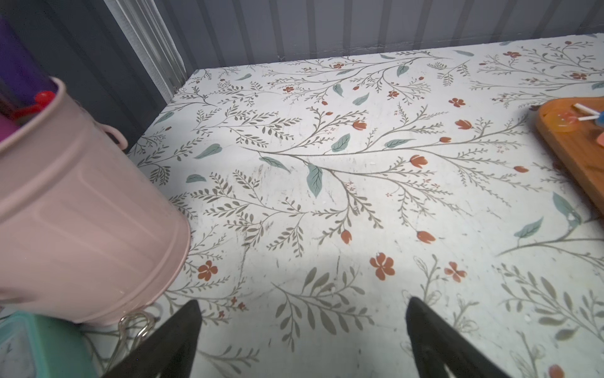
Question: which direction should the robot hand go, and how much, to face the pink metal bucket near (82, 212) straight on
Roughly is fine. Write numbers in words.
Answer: four inches left, one inch up

